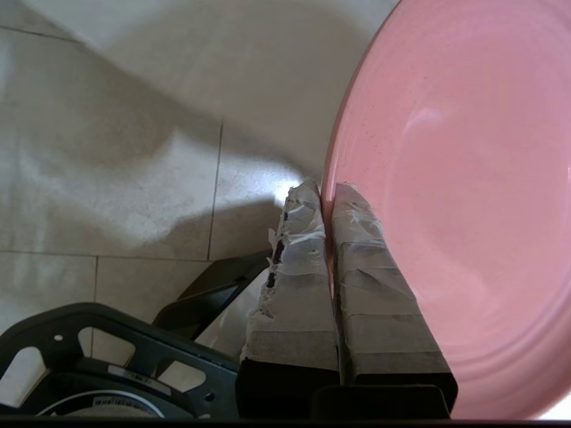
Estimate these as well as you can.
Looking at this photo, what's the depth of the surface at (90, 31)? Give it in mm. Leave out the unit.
595
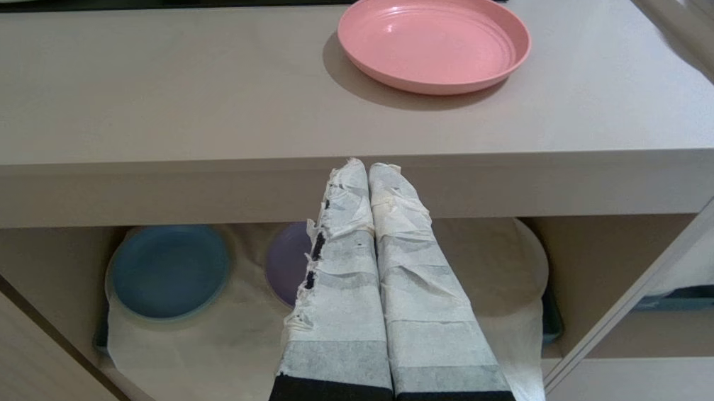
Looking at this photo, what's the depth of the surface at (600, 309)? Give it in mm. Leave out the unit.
714
